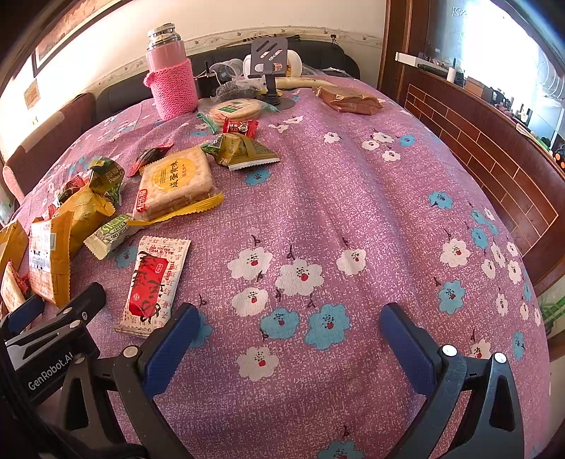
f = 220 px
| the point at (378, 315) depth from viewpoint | 10.9 cm. |
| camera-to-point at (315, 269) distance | 12.7 cm. |
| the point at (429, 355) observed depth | 6.1 cm. |
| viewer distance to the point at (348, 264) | 12.9 cm. |
